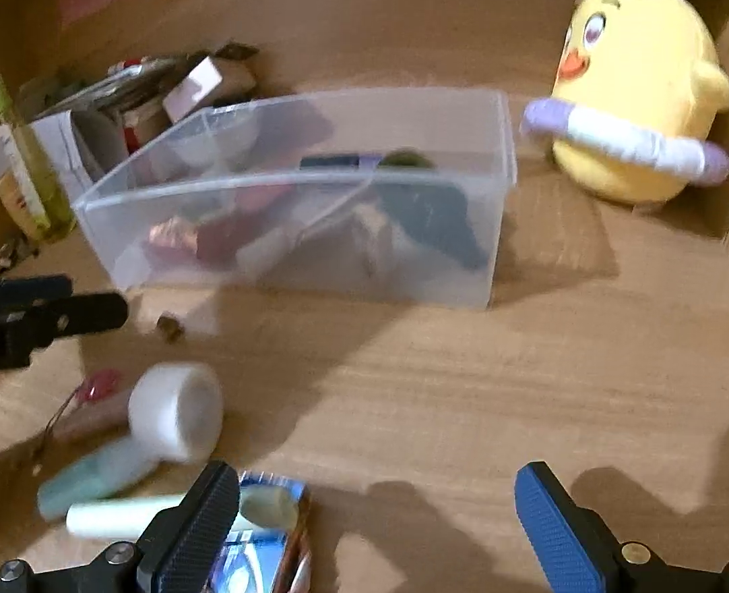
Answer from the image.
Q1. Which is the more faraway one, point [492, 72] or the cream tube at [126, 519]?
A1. Point [492, 72]

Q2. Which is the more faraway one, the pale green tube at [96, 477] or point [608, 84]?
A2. Point [608, 84]

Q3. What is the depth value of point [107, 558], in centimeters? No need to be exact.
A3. 6 centimeters

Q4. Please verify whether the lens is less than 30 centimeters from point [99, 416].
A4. Yes

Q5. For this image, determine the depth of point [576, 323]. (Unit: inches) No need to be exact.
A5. 8 inches

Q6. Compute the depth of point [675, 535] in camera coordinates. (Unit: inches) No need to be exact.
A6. 4 inches

